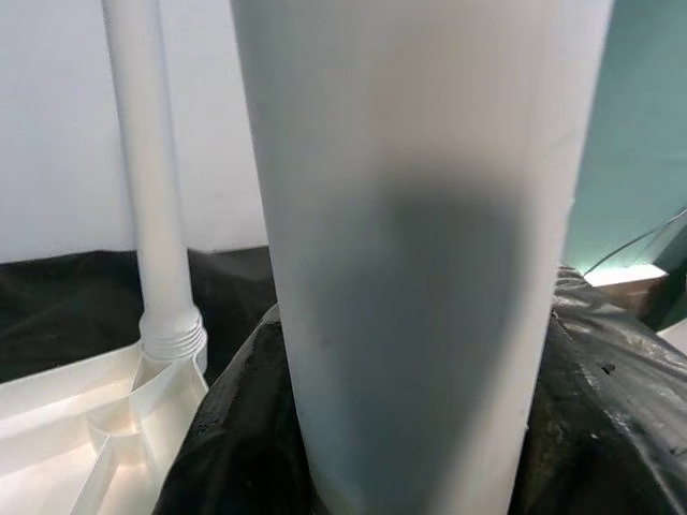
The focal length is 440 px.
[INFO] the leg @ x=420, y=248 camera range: 5.1 centimeters
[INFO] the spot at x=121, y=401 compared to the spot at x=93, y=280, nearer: the spot at x=121, y=401
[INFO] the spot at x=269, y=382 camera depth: 6.4 centimeters
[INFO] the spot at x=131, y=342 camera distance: 39.8 centimeters
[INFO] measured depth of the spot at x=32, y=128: 40.2 centimeters
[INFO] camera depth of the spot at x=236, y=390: 6.4 centimeters
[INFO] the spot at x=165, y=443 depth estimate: 32.7 centimeters
